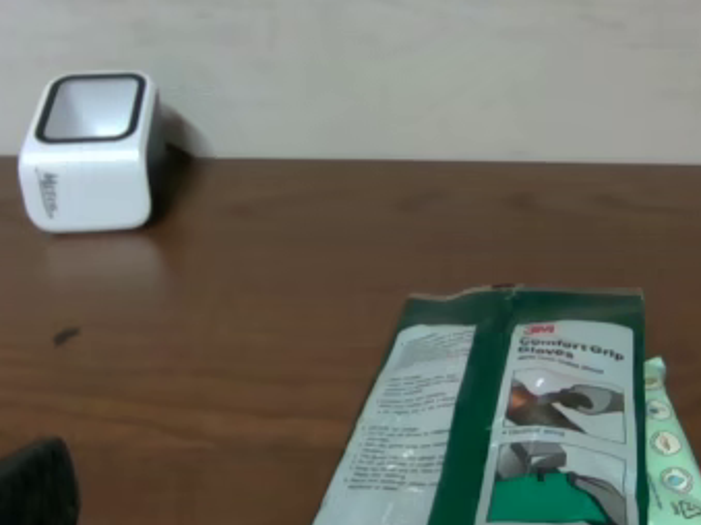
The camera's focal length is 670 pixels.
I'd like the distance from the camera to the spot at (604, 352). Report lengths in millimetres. 316 mm
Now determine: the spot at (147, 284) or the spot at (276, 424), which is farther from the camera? the spot at (147, 284)
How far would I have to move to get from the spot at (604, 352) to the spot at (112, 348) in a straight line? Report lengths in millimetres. 271 mm
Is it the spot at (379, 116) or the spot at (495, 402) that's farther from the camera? the spot at (379, 116)
